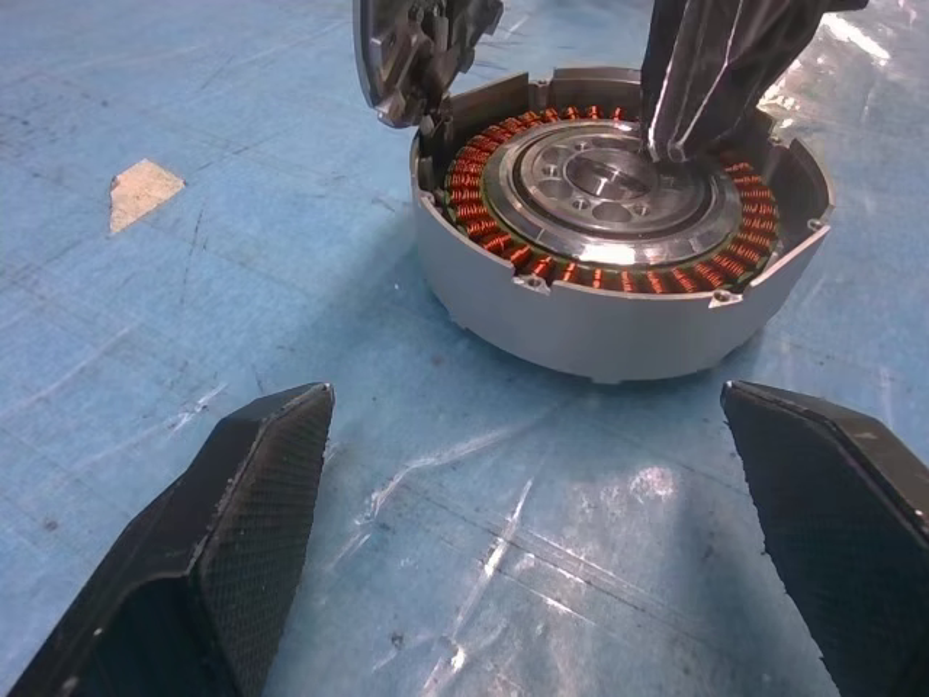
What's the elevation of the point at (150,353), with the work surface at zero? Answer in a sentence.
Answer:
It's 0 mm up.
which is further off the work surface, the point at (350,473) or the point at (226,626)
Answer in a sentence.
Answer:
It's the point at (226,626).
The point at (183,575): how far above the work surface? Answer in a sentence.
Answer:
It's 46 mm up.
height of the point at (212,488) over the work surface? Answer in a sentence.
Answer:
Its height is 43 mm.
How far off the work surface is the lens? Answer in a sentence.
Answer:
It's 104 mm up.
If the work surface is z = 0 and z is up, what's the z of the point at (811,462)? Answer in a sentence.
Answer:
It's 37 mm up.
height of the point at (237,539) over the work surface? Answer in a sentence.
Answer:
Its height is 40 mm.
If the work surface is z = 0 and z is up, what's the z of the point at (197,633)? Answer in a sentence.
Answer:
Its height is 39 mm.
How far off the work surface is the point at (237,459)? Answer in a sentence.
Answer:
It's 41 mm up.
